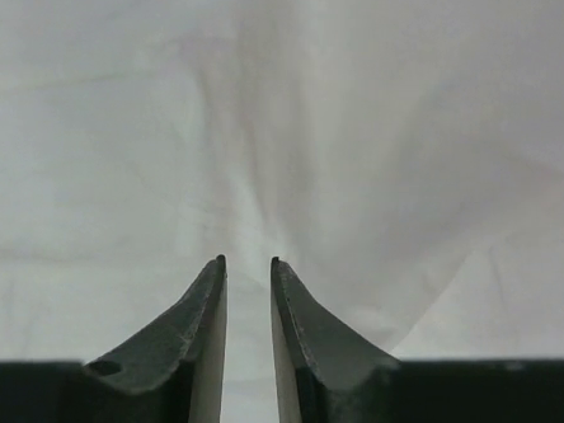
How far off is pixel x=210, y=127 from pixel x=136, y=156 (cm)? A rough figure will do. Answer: 3 cm
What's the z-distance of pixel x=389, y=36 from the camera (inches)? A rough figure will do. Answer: 7 in
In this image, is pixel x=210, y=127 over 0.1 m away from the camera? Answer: yes
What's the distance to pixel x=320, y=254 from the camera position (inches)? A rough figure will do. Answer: 8 in
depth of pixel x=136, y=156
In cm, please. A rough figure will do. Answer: 20 cm
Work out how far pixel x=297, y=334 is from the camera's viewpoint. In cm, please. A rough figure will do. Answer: 9 cm
